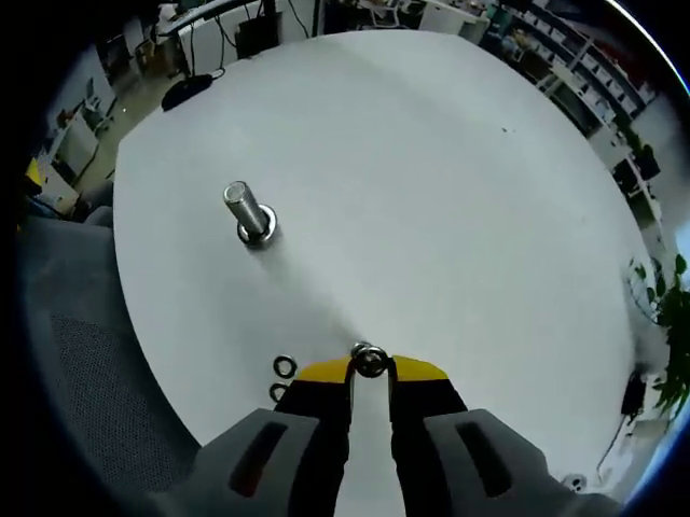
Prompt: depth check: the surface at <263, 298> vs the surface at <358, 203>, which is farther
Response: the surface at <358, 203>

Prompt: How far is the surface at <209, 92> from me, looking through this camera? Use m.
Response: 0.257 metres

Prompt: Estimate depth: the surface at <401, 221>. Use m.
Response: 0.208 metres

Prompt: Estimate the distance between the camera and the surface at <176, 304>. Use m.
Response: 0.158 metres

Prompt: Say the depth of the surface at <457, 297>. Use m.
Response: 0.192 metres

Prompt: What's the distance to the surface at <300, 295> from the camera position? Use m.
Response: 0.177 metres

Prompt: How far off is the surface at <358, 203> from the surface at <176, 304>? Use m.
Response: 0.201 metres

